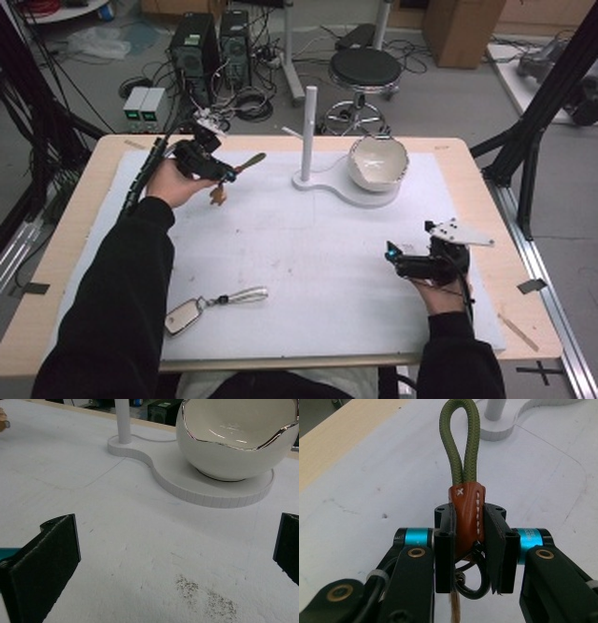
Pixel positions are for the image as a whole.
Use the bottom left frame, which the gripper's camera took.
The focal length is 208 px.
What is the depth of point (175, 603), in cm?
15.7
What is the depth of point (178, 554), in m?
0.190
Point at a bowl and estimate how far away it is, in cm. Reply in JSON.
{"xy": [238, 431], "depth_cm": 26.7}
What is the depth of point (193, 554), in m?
0.191
